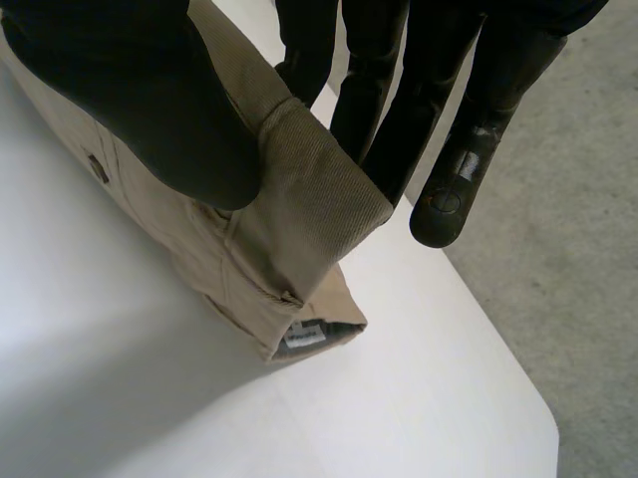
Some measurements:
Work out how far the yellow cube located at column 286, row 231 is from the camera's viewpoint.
This photo doesn't show any yellow cube.

Give a pixel on the grey floor, and its distance along the optical axis in cm.
column 588, row 250, 64.9 cm

